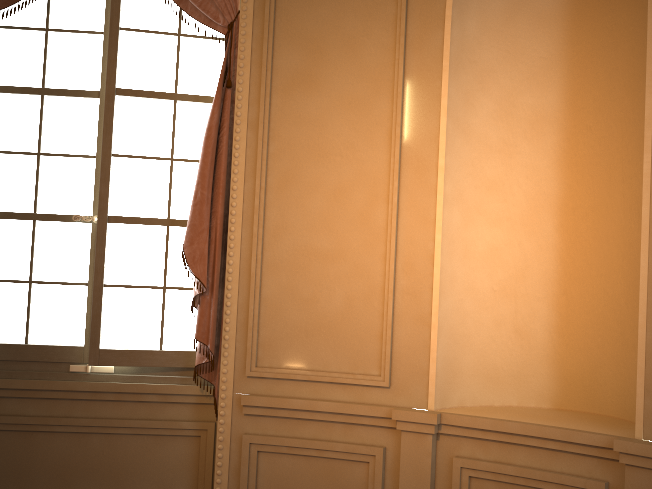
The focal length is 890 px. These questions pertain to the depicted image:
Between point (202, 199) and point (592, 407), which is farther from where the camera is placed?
point (202, 199)

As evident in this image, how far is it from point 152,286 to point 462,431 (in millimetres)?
1697

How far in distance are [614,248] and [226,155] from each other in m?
1.84

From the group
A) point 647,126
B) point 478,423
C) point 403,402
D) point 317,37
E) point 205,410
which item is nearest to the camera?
point 647,126

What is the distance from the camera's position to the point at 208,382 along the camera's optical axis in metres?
4.46

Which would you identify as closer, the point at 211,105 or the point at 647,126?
the point at 647,126

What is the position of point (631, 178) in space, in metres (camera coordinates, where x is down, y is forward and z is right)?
(-0.29, 3.70, 1.32)

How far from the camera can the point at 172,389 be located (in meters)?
4.45

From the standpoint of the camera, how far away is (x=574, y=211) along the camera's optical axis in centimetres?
394

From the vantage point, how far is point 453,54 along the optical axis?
389cm

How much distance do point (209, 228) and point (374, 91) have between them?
998 millimetres

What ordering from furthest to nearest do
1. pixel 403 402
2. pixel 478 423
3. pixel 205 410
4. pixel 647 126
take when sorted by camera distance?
pixel 205 410
pixel 403 402
pixel 478 423
pixel 647 126

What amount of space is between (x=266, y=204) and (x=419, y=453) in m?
1.34

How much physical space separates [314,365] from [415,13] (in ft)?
5.43

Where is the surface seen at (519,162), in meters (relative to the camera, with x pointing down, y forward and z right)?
(-0.38, 4.03, 0.89)

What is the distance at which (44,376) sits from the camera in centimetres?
450

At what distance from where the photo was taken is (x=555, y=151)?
4001 mm

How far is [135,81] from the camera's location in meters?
4.47

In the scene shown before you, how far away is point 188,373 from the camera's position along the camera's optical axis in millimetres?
4484

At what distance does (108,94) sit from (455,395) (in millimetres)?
2198

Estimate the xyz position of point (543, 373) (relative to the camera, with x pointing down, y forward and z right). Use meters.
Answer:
(0.59, 3.97, 0.99)

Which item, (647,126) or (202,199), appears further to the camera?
(202,199)

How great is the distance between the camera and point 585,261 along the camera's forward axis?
153 inches
